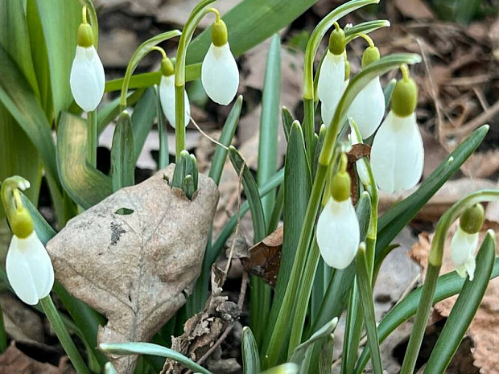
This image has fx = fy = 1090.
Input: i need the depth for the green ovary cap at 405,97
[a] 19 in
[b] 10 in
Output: b
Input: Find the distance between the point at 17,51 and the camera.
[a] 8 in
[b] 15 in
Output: b
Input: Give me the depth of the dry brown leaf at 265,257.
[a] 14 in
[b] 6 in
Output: a
